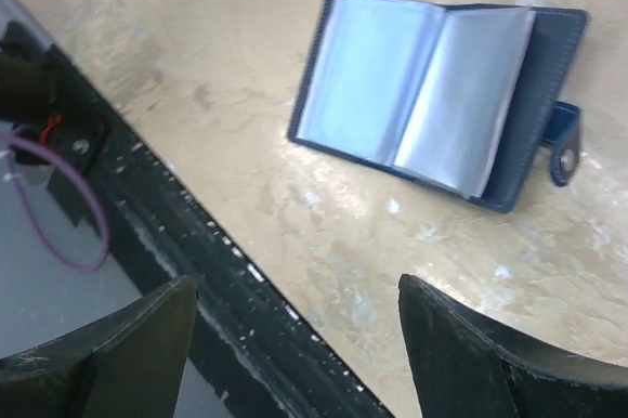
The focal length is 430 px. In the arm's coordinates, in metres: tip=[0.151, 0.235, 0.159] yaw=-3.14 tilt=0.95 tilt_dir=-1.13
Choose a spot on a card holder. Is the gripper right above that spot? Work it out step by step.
Card holder: pixel (536, 121)
Going straight down, the gripper lands at: (411, 253)
Error right in the picture ≈ 0.070 m
Error up in the picture ≈ 0.072 m
Picture right, in the arm's axes = (cos(yaw), sin(yaw)) = (cos(-3.14), sin(-3.14)) = (-1.000, -0.002)
Picture up, in the arm's axes = (-sin(yaw), cos(yaw)) = (0.002, -1.000)
Move = error right × picture right + error up × picture up = 0.070 × (-1.000, -0.002) + 0.072 × (0.002, -1.000) = (-0.070, -0.072) m
New position = tip + move = (0.151, 0.235) + (-0.070, -0.072) = (0.081, 0.163) m
Distance to move = √((-0.070)² + (-0.072)²) = 0.100 m
Lined up (within 0.02 m)? 0.100 ≥ 0.02, so no
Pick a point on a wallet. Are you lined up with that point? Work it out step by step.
Wallet: pixel (433, 94)
Going straight down, the gripper lands at: (411, 253)
Error right in the picture ≈ 0.017 m
Error up in the picture ≈ 0.094 m
Picture right, in the arm's axes = (cos(yaw), sin(yaw)) = (cos(-3.14), sin(-3.14)) = (-1.000, -0.002)
Picture up, in the arm's axes = (-sin(yaw), cos(yaw)) = (0.002, -1.000)
Move = error right × picture right + error up × picture up = 0.017 × (-1.000, -0.002) + 0.094 × (0.002, -1.000) = (-0.017, -0.094) m
New position = tip + move = (0.151, 0.235) + (-0.017, -0.094) = (0.134, 0.141) m
Distance to move = √((-0.017)² + (-0.094)²) = 0.096 m
Lined up (within 0.02 m)? 0.096 ≥ 0.02, so no
